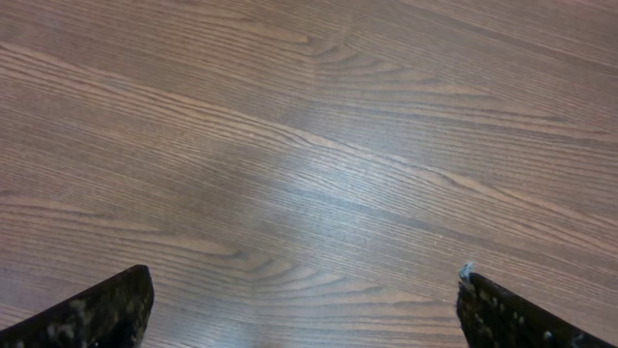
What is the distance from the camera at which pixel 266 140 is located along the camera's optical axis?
0.39 metres

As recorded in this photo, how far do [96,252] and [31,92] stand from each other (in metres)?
0.21

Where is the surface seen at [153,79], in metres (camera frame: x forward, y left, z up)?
(0.386, 0.194, 0.117)

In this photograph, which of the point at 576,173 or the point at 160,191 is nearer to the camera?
the point at 160,191

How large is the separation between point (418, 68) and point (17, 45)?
0.50 meters

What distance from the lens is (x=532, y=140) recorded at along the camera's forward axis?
1.409 ft

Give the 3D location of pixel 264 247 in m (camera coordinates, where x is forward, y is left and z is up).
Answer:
(0.382, 0.056, -0.089)

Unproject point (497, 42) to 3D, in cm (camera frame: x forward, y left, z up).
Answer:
(43.8, -26.4, 18.7)

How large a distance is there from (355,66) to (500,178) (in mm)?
246

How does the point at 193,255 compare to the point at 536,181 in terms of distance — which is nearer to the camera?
the point at 193,255

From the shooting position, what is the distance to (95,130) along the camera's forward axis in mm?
374

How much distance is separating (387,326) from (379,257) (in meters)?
0.09

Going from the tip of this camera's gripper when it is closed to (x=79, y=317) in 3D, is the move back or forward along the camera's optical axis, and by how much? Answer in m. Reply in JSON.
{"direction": "back", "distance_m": 0.029}

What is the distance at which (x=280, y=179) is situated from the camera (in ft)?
1.28

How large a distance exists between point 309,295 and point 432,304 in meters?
0.16

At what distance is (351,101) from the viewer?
40.8 centimetres

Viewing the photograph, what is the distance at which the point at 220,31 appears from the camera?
400 mm

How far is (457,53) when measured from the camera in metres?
0.43

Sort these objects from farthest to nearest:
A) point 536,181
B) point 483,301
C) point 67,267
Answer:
point 536,181, point 67,267, point 483,301

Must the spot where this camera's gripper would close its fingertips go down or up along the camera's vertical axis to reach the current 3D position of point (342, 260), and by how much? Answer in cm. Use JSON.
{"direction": "down", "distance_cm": 7.3}

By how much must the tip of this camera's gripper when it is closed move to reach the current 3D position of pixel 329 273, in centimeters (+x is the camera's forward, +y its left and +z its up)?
(29.2, -2.5, -8.8)

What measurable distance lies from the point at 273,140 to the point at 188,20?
0.19m

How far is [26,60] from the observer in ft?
1.23

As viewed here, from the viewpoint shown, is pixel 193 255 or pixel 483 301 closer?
pixel 483 301

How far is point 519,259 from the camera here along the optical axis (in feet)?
1.35

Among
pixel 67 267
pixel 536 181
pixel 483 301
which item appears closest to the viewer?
pixel 483 301

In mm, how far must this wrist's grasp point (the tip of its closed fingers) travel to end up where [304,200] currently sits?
296
